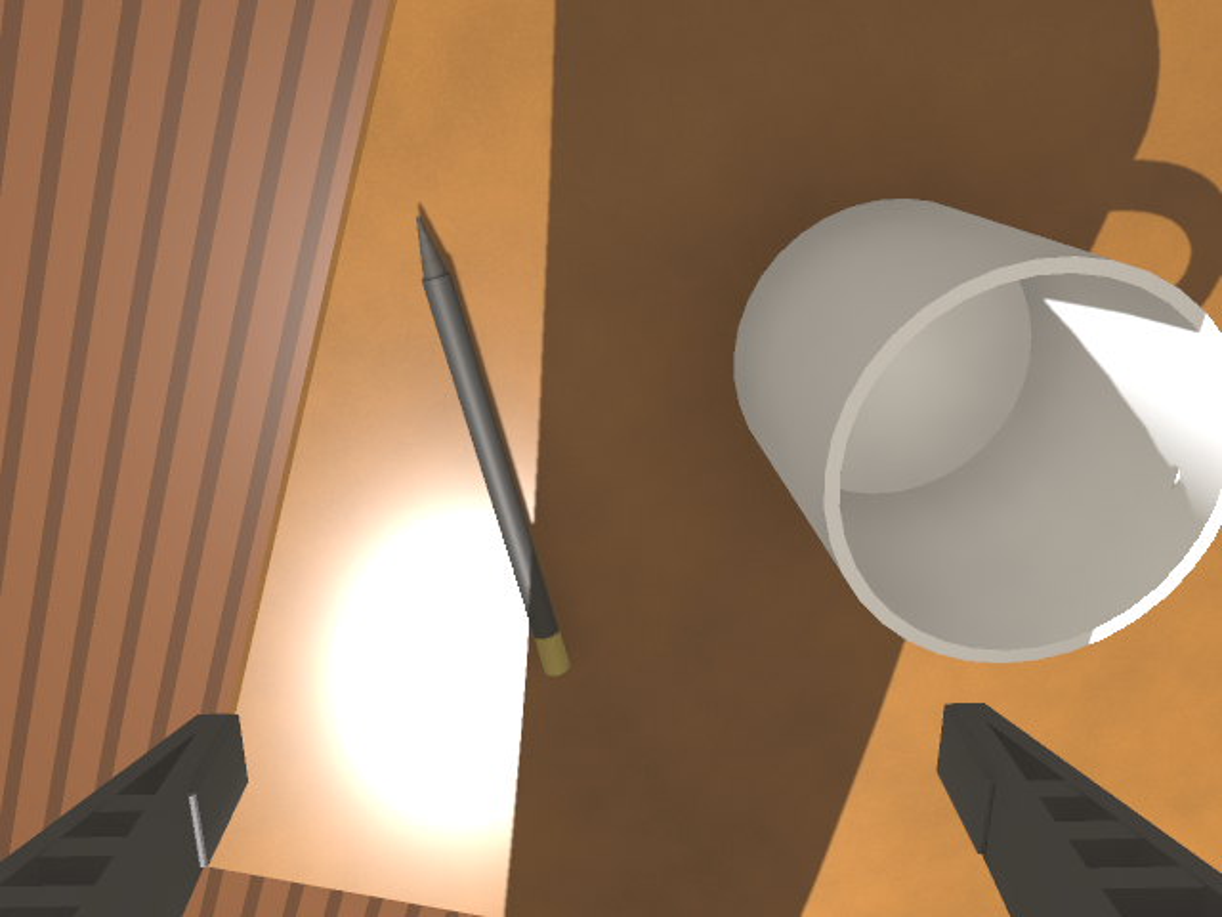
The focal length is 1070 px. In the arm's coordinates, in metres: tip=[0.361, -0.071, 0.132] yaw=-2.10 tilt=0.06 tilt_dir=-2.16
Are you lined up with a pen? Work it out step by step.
Pen: at (491, 453)
Spot straight below the gripper: (550, 365)
Offset right in the picture ≈ -0.016 m
Offset up in the picture ≈ -0.022 m
Picture right, in the arm's axes = (cos(yaw), sin(yaw)) = (cos(-2.10), sin(-2.10)) = (-0.505, -0.863)
Picture up, in the arm's axes = (-sin(yaw), cos(yaw)) = (0.863, -0.505)
Move = offset right * picture right + offset up * picture up = -0.016 * (-0.505, -0.863) + (-0.022) * (0.863, -0.505) = (-0.011, 0.025) m
Goal = tip + move = (0.361, -0.071) + (-0.011, 0.025) = (0.350, -0.046) m
Distance to move = sqrt((-0.011)^2 + 0.025^2) = 0.027 m
Lined up (within 0.02 m)? 0.027 >= 0.02, so no
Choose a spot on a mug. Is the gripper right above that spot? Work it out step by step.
Mug: at (986, 425)
Spot straight below the gripper: (550, 365)
Offset right in the picture ≈ 0.119 m
Offset up in the picture ≈ -0.020 m
Picture right, in the arm's axes = (cos(yaw), sin(yaw)) = (cos(-2.10), sin(-2.10)) = (-0.505, -0.863)
Picture up, in the arm's axes = (-sin(yaw), cos(yaw)) = (0.863, -0.505)
Move = offset right * picture right + offset up * picture up = 0.119 * (-0.505, -0.863) + (-0.020) * (0.863, -0.505) = (-0.077, -0.093) m
Goal = tip + move = (0.361, -0.071) + (-0.077, -0.093) = (0.284, -0.164) m
Distance to move = sqrt((-0.077)^2 + (-0.093)^2) = 0.121 m
Lined up (within 0.02 m)? 0.121 >= 0.02, so no
